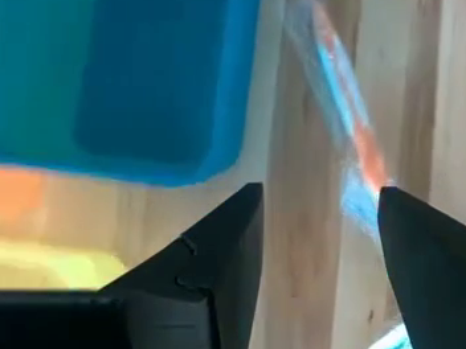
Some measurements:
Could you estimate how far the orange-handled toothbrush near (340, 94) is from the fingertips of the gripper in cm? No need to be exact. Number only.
13
